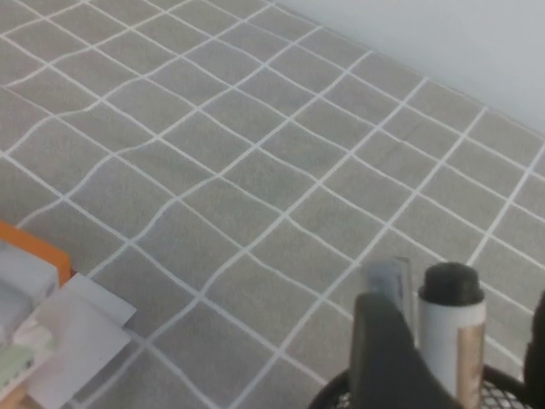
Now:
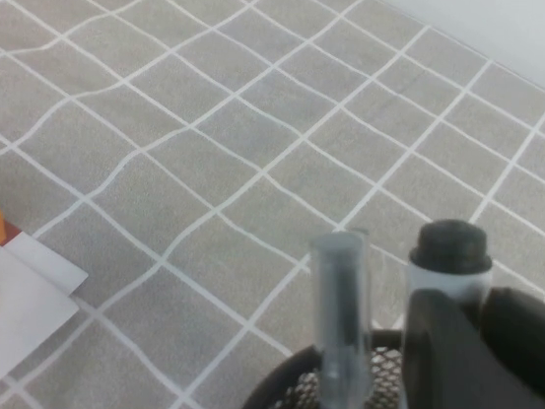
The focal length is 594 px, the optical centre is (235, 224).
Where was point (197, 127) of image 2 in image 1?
[224, 176]
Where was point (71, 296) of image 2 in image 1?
[123, 328]
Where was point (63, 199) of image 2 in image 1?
[111, 243]
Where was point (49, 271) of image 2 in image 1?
[103, 307]
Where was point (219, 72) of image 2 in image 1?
[241, 126]
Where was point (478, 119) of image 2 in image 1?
[476, 162]
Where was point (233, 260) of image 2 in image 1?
[262, 294]
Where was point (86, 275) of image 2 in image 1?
[135, 309]
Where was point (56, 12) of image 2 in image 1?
[95, 77]
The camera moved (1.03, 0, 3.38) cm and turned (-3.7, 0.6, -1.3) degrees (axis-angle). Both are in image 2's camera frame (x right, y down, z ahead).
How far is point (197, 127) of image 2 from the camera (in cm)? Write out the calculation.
In image 1: (224, 176)
Lens distortion: small
With the camera's turn undone = (224, 176) rotated by (3.7, -0.6, 1.3) degrees = (219, 137)
Shift in x = 219 - 197 = 22 px
Pixels from centre = 219 - 235 = -16 px
Depth = (focal length * move right - pixels from centre * move ahead) / shift = (594 * 1.03 - (-16) * 3.38) / 22 = (611.82 - (-54.08)) / 22 = 665.9 / 22 = 30.3 cm
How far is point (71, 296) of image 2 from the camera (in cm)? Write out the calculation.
In image 1: (123, 328)
Lens distortion: small
With the camera's turn undone = (123, 328) rotated by (3.7, -0.6, 1.3) degrees = (116, 286)
Shift in x = 116 - 71 = 45 px
Pixels from centre = 116 - 235 = -119 px
Depth = (focal length * move right - pixels from centre * move ahead) / shift = (594 * 1.03 - (-119) * 3.38) / 45 = (611.82 - (-402.22)) / 45 = 1014.04 / 45 = 22.5 cm
